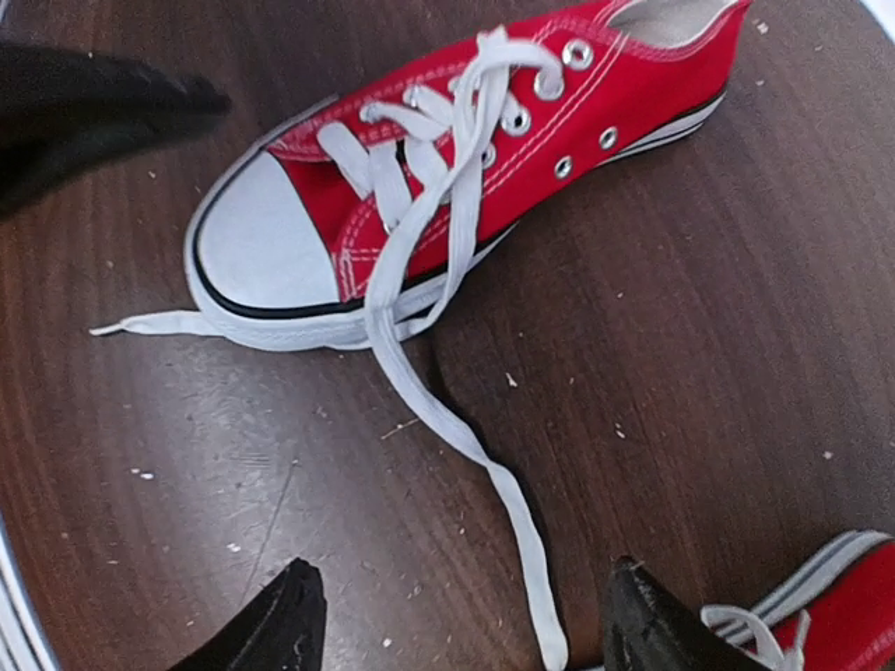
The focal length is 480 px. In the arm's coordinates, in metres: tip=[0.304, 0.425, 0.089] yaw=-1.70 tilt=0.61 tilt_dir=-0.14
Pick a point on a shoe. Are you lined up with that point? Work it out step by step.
Shoe: at (340, 236)
Going straight down, the gripper lands at: (459, 518)
Gap right in the picture ≈ -0.035 m
Gap up in the picture ≈ 0.091 m
Picture right, in the arm's axes = (cos(yaw), sin(yaw)) = (cos(-1.70), sin(-1.70)) = (-0.129, -0.992)
Picture up, in the arm's axes = (-sin(yaw), cos(yaw)) = (0.992, -0.129)
Move = gap right * picture right + gap up * picture up = -0.035 * (-0.129, -0.992) + 0.091 * (0.992, -0.129) = (0.095, 0.023) m
Target = tip + move = (0.304, 0.425) + (0.095, 0.023) = (0.399, 0.448) m
Length of the move = sqrt(0.095^2 + 0.023^2) = 0.098 m
Lined up (within 0.02 m)? 0.098 >= 0.02, so no
